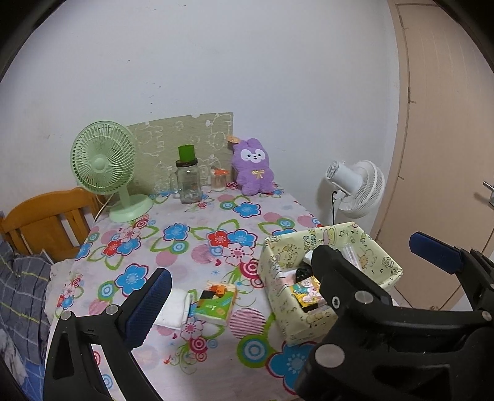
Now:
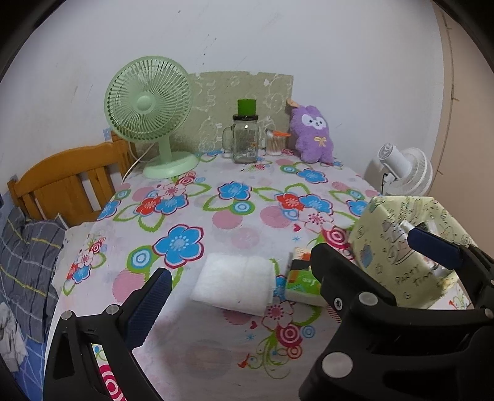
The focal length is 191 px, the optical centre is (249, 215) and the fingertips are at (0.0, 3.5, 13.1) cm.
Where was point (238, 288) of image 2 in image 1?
[163, 310]
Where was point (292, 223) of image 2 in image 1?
[215, 259]
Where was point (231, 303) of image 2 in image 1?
[159, 320]
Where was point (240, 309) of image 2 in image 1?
[164, 325]
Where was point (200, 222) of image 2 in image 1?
[147, 261]
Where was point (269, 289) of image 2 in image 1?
[184, 312]
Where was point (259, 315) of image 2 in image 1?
[179, 329]
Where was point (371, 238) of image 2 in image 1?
[265, 273]
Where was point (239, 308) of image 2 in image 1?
[166, 325]
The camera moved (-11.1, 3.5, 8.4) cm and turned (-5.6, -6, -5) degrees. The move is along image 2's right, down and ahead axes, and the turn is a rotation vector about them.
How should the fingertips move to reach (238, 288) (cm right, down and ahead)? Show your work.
Same point in image 1: (163, 310)
Lens distortion: too large to triangulate
Estimated depth ≈ 19.9 cm
Right of the camera ≈ -1.1 cm
Down from the camera ≈ 8.0 cm
Offset = (right, down, depth) - fingertips = (-1.1, 8.0, 19.9) - (0.0, 3.5, 13.1) = (-1.1, 4.5, 6.8) cm
Would closing now pinch that exact spot? no
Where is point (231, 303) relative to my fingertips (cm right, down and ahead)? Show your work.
Same point in image 1: (159, 320)
Lens distortion: too large to triangulate
Estimated depth ≈ 19.1 cm
Right of the camera ≈ -2.0 cm
Down from the camera ≈ 9.5 cm
Offset = (right, down, depth) - fingertips = (-2.0, 9.5, 19.1) - (0.0, 3.5, 13.1) = (-2.0, 6.0, 6.0) cm
Would closing now pinch that exact spot? no
